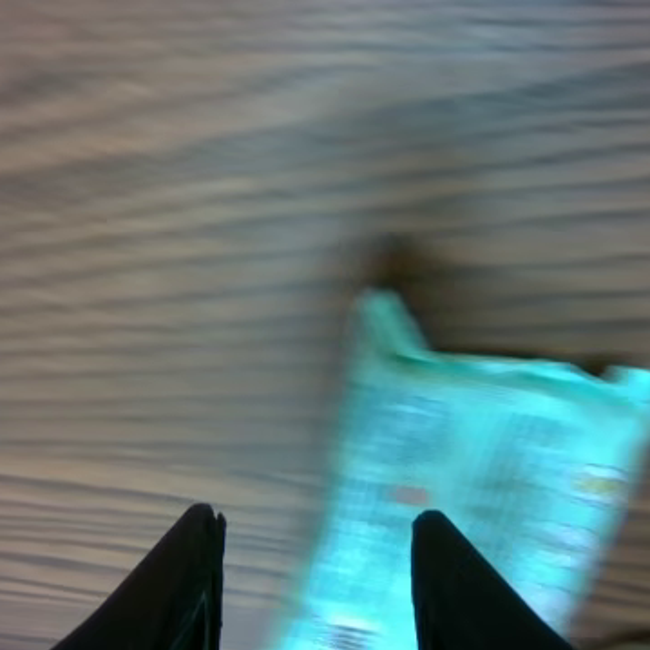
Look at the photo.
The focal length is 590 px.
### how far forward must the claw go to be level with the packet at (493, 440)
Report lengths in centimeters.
approximately 4.9 centimeters

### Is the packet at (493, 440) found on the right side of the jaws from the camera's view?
yes

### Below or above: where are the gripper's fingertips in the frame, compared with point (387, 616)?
above

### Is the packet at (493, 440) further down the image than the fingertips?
no

